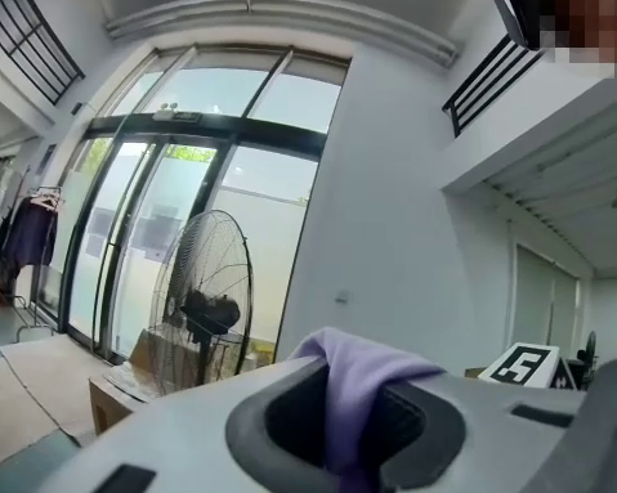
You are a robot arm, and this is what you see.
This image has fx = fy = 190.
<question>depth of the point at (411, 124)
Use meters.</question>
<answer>roughly 1.661 m</answer>
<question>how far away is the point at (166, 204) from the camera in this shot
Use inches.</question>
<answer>roughly 65.3 in</answer>
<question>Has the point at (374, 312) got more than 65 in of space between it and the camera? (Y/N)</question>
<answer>N</answer>
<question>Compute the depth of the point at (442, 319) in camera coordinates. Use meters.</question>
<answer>roughly 1.314 m</answer>
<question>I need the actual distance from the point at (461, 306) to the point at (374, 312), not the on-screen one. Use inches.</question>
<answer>roughly 34.5 in</answer>
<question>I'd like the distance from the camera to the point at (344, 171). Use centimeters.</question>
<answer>roughly 148.5 cm</answer>
